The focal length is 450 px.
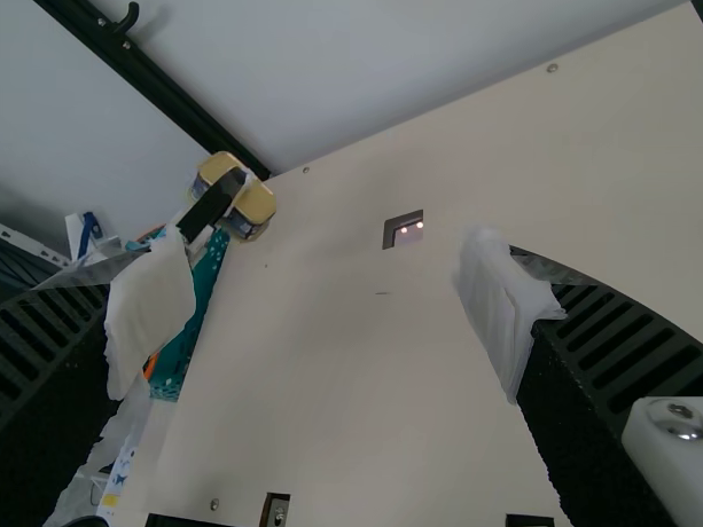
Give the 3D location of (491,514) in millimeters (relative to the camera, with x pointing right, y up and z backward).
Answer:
(121, -218, -389)

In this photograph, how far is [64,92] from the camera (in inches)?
33.09

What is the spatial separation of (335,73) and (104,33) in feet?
1.209

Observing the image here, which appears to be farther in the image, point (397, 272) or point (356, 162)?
point (356, 162)

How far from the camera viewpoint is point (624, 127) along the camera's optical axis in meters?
0.498

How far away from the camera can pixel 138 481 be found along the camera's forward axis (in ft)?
2.594

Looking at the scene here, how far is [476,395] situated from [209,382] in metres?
0.428

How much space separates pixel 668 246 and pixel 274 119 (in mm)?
657

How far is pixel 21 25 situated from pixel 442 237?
30.34 inches

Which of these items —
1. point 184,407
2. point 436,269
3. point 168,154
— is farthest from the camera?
point 168,154

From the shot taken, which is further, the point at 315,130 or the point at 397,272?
the point at 315,130

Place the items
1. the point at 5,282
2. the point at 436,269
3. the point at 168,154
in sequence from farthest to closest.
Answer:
the point at 5,282
the point at 168,154
the point at 436,269

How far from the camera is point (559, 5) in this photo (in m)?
0.601

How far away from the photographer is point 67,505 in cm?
191.6

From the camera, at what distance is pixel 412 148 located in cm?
68.9

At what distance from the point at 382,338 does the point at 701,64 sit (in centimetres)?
46.5

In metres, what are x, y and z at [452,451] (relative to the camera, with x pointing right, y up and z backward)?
(0.097, -0.182, -0.434)

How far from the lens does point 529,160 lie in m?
0.550

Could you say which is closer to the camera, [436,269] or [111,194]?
[436,269]

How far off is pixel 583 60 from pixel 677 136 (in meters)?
0.188

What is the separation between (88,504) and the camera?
182.0 centimetres

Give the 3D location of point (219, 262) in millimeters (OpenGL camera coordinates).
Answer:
(-249, 1, -851)

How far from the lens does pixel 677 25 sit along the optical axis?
1.724ft
